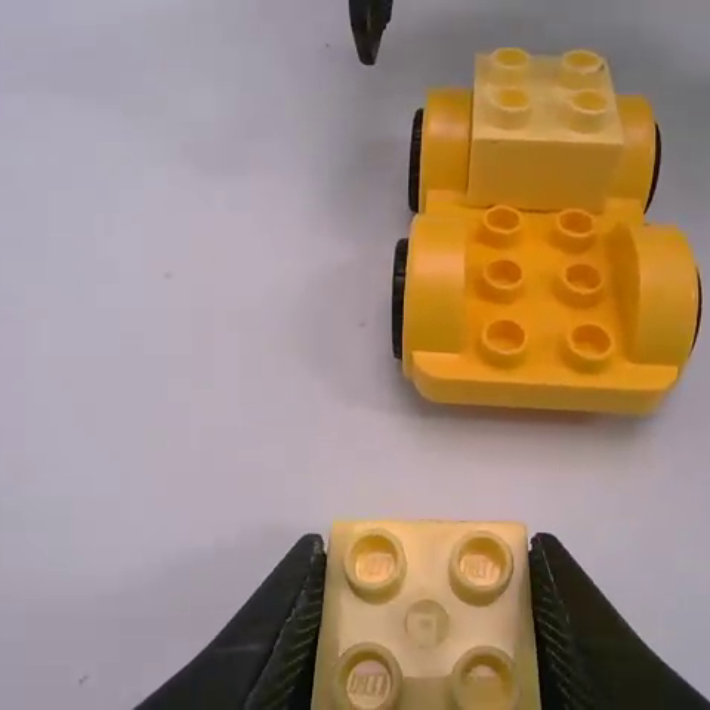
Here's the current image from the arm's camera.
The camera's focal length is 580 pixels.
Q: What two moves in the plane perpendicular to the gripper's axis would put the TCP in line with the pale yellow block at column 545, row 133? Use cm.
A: It's 2.7 cm to the right and 6.2 cm up in the gripper's frame.
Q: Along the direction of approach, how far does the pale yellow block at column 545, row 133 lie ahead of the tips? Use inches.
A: Roughly 2.4 in.
